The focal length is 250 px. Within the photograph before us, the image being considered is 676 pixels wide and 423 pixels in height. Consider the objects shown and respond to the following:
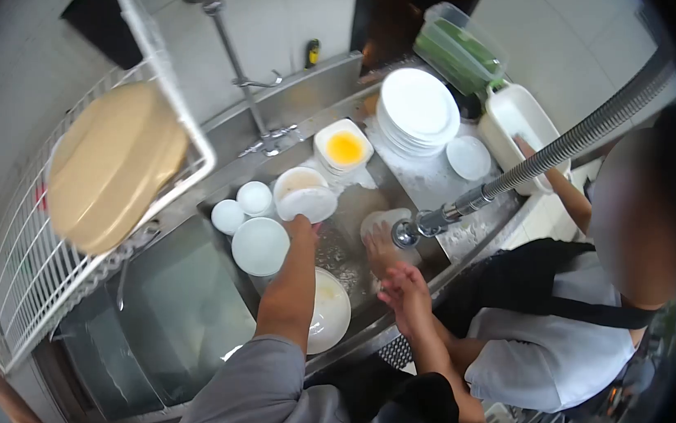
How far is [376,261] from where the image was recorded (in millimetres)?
648

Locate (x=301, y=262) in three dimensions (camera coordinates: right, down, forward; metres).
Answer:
(-0.078, 0.112, 0.544)

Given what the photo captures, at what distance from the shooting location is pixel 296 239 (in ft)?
1.96

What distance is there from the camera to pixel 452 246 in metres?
0.71

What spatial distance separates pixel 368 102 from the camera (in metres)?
0.77

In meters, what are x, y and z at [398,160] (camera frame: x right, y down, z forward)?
(0.181, -0.150, 0.730)

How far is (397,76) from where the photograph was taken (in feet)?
2.01

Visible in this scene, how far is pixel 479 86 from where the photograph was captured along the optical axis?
2.510 feet

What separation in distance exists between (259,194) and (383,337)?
0.56m

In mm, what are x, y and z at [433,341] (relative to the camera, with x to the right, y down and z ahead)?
(174, 229, 383)

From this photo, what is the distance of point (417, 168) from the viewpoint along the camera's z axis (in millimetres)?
736

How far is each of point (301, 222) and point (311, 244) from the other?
0.07m

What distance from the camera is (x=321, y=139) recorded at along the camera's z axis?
0.73 metres

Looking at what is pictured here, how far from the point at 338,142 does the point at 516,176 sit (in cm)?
63.7

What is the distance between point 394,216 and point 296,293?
0.36 m

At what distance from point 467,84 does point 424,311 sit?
824 millimetres

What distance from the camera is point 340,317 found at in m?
0.63

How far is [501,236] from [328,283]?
0.54m
